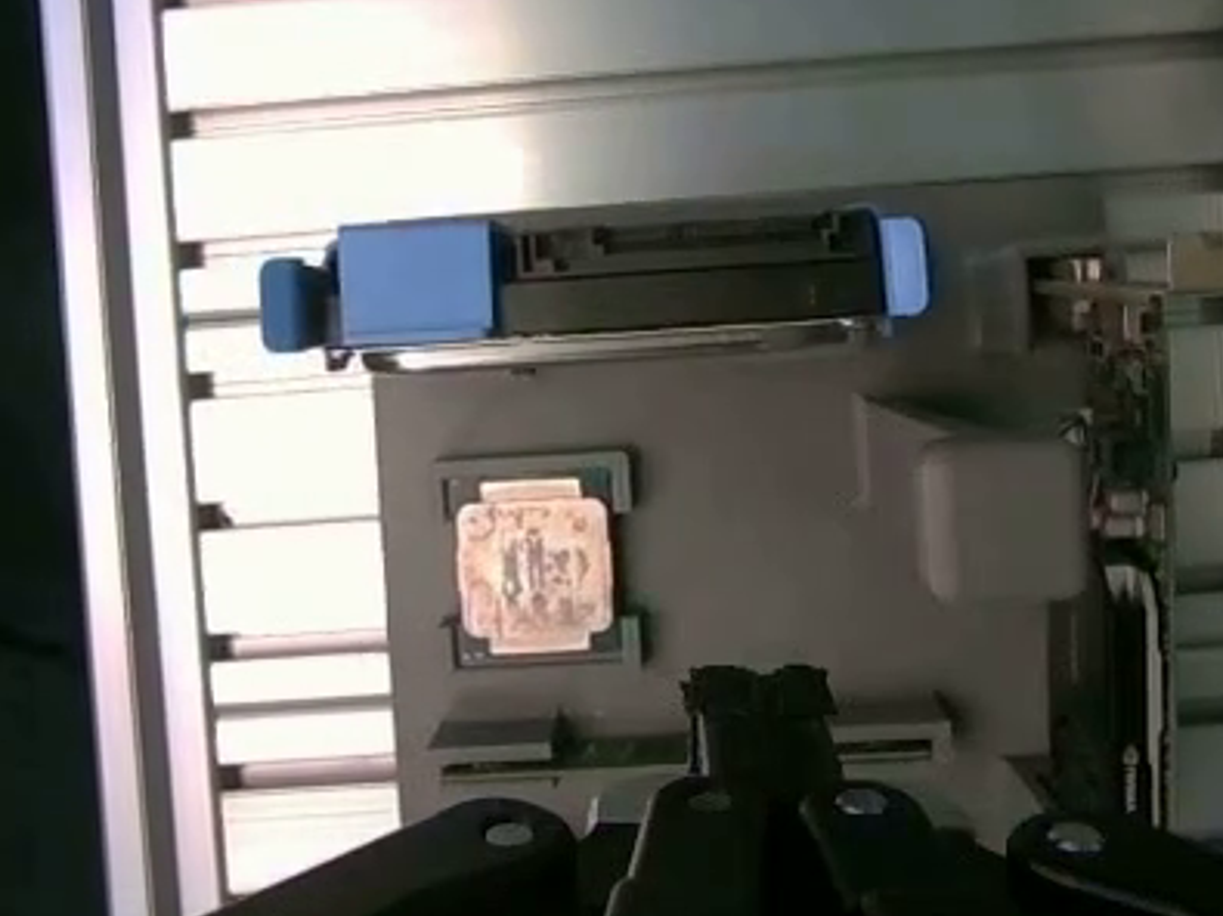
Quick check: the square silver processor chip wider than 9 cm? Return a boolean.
false
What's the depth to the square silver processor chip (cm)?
around 34.2 cm
